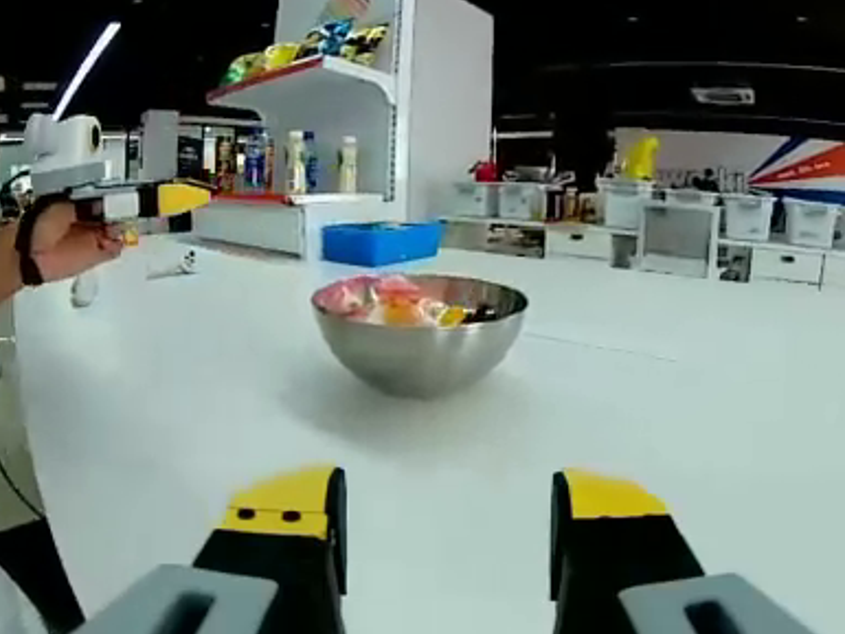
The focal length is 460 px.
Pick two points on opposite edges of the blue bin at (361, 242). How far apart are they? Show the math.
True size: about 31.4 cm
Edge pixels: (323, 244), (440, 244)
Apparent size = 440 - 323 = 117 px
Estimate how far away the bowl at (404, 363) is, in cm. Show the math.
True size: about 15.7 cm
Edge pixels: (332, 351), (521, 323)
Apparent size = sqrt((521 - 332)^2 + (351 - 323)^2) = 191 px
Distance from the camera = focal length * true size / apparent size = 460 * 15.7 / 191 = 37.8 cm
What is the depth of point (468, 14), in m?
3.503
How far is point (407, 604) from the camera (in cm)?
17.1
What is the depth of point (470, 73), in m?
3.594
